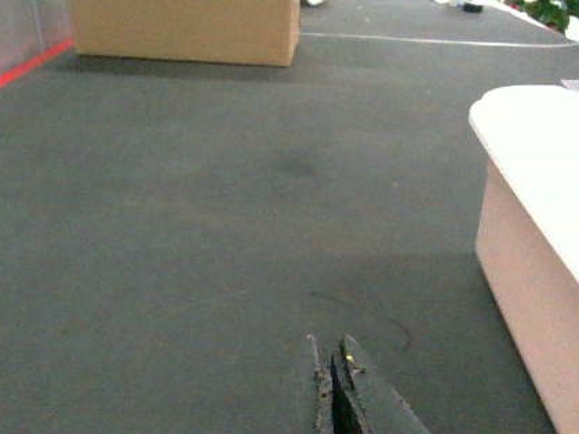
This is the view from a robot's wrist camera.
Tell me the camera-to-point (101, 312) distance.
Roughly 44.6 cm from the viewpoint.
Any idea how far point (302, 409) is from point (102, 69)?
Straight line: 112.4 cm.
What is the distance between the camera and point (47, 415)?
The depth is 35.4 cm.
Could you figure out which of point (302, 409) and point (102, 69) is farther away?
Point (102, 69) is deeper.
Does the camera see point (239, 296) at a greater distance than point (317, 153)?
No
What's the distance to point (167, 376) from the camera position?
It's 38.7 cm away.
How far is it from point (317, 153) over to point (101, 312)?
Approximately 40.1 cm.
